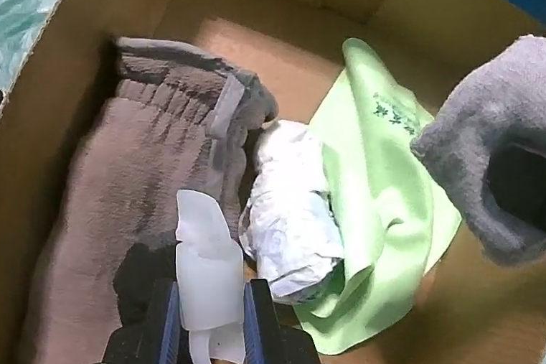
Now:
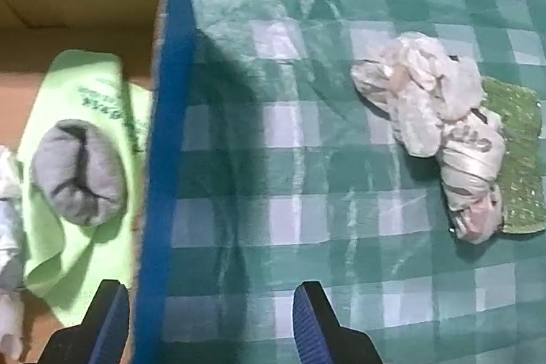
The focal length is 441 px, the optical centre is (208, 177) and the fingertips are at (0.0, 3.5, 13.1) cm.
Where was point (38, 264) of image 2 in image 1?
[343, 283]
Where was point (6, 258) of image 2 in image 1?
[328, 268]
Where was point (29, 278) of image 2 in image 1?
[322, 295]
